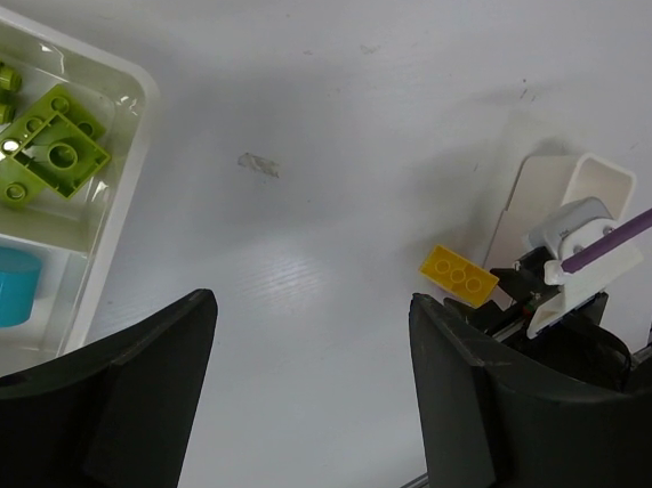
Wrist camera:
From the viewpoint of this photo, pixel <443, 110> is 37cm away.
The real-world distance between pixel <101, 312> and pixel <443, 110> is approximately 30cm.
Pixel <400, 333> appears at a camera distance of 42cm.
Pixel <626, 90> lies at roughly 47cm from the camera.
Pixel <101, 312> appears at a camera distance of 29cm.
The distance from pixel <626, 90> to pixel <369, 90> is 32cm.
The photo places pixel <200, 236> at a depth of 31cm.
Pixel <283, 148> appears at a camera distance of 32cm.
